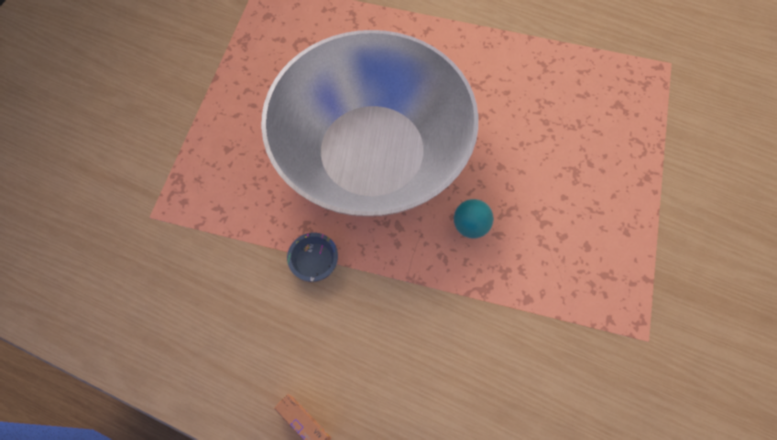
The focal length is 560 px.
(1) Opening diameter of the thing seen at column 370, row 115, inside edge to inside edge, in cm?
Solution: Approx. 20.4 cm
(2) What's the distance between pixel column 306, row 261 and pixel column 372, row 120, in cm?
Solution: Approx. 17.7 cm
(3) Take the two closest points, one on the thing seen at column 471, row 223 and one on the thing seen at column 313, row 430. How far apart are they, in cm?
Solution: Approx. 22.0 cm
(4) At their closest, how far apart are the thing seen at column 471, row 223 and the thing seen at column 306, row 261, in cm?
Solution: Approx. 11.9 cm
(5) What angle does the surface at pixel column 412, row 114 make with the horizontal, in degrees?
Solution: Approx. 45°
